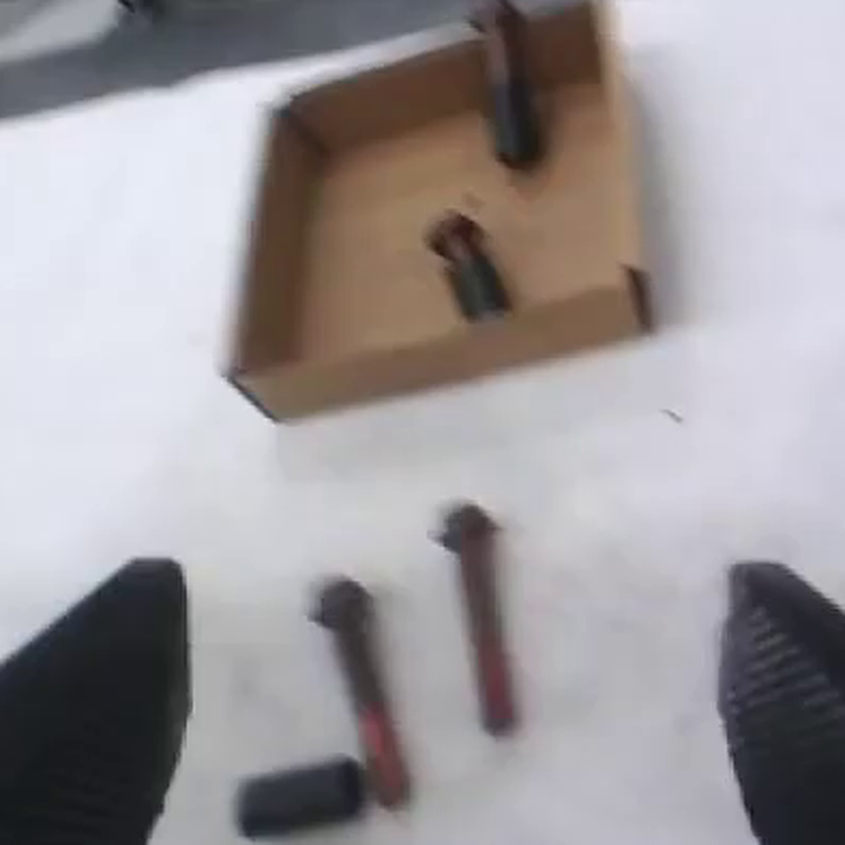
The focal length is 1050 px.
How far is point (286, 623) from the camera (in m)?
0.357
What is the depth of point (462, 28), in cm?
53.0
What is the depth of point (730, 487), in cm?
33.2
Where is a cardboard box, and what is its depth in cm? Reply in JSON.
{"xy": [348, 318], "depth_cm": 43.0}
